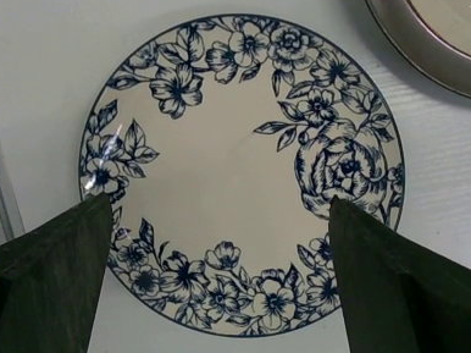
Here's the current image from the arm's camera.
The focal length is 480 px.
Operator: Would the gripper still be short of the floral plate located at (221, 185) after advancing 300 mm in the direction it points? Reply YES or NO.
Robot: NO
